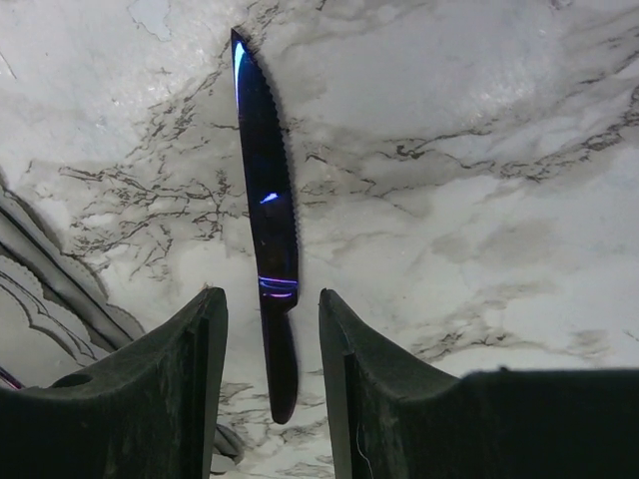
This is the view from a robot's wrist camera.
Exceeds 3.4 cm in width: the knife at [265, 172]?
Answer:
nope
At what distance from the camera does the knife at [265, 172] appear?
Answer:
16.5 cm
